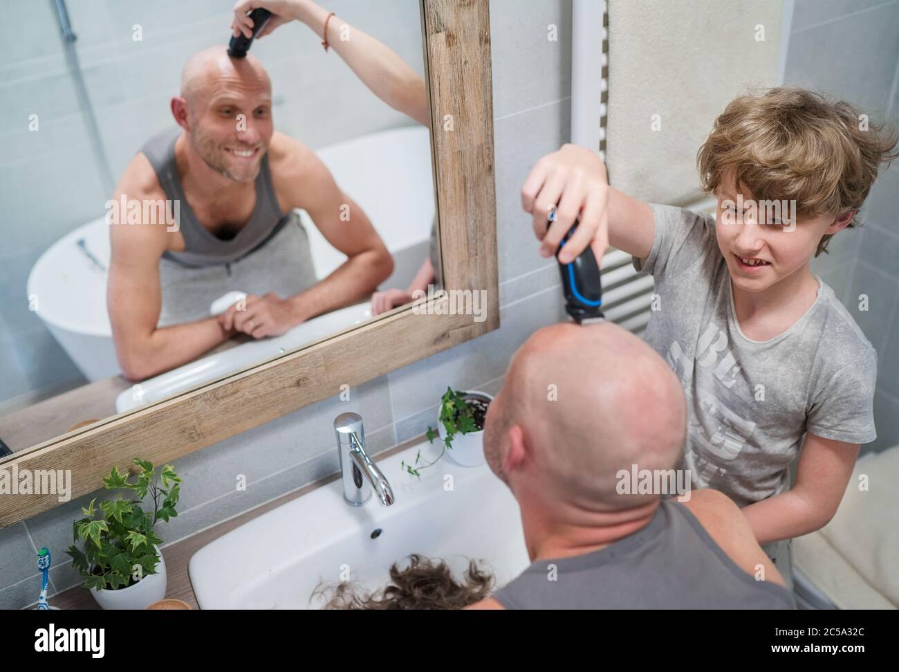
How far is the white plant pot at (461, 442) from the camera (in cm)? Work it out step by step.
Edge pixels: (466, 391), (466, 467)
Actual size across the line of sight ≈ 13.1 cm
Apparent size = 467 - 391 = 76 px
Focal length ≈ 790 px
Distance = focal length · actual size / apparent size = 790 · 13.1 / 76 = 136.2 cm
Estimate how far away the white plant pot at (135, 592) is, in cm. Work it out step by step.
Edge pixels: (98, 605), (165, 567)
Actual size across the line of sight ≈ 10.8 cm
Apparent size = √((165 - 98)² + (605 - 567)²) = 77 px
Distance = focal length · actual size / apparent size = 790 · 10.8 / 77 = 110.8 cm
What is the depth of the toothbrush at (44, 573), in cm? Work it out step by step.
Edge pixels: (44, 547), (44, 609)
Actual size across the line of sight ≈ 8.6 cm
Apparent size = 609 - 547 = 62 px
Distance = focal length · actual size / apparent size = 790 · 8.6 / 62 = 109.6 cm
